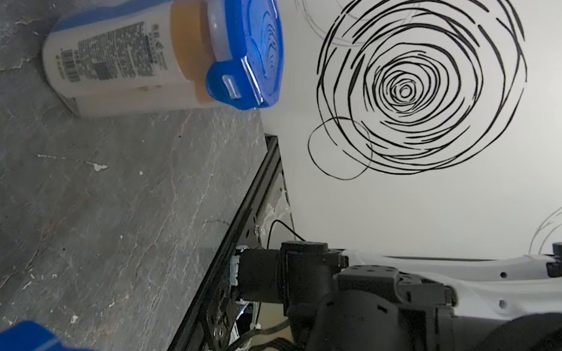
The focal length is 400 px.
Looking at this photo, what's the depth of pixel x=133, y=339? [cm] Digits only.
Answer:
33
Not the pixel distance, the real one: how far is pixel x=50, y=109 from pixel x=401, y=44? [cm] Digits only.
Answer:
55
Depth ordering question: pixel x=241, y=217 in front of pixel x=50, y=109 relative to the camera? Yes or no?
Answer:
No.
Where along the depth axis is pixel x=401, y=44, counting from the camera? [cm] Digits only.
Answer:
66
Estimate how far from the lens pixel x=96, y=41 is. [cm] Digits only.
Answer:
23
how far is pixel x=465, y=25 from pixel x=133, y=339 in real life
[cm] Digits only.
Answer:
60
